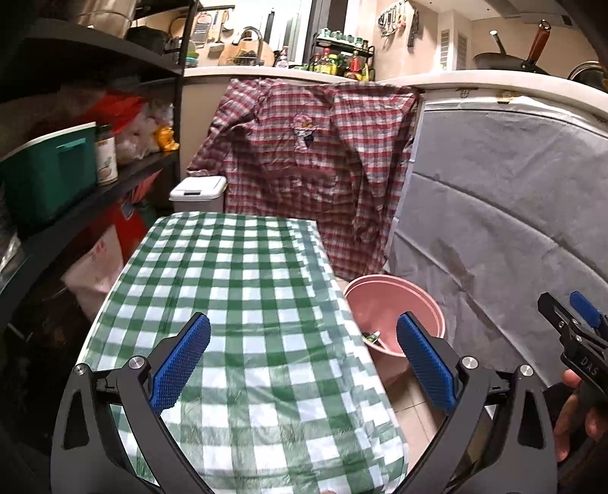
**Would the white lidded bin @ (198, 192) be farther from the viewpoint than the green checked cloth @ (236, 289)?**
Yes.

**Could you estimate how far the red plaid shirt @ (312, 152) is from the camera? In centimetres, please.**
83.2 centimetres.

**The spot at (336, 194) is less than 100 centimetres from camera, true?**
Yes.

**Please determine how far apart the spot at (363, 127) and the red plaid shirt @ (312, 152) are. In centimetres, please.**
23.1 centimetres.

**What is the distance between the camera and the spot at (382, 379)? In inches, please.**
16.9 inches.

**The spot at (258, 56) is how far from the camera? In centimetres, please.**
100.6 centimetres.

